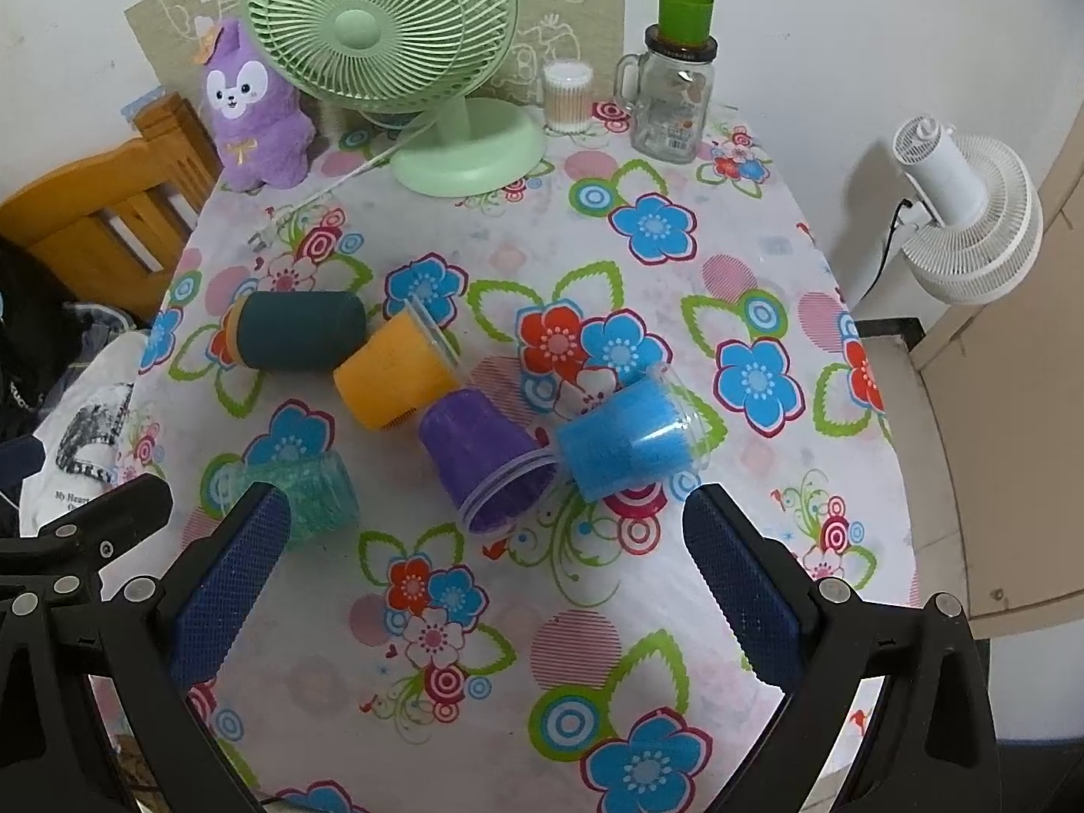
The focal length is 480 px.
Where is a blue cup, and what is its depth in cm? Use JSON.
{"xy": [624, 443], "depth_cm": 26.1}
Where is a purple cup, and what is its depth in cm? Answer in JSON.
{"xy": [486, 458], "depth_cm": 25.9}
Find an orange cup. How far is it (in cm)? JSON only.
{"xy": [397, 371], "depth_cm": 30.6}
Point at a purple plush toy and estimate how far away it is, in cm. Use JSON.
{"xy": [255, 108], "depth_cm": 43.1}
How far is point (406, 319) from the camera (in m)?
0.314
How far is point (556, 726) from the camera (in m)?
0.229
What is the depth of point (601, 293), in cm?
38.3
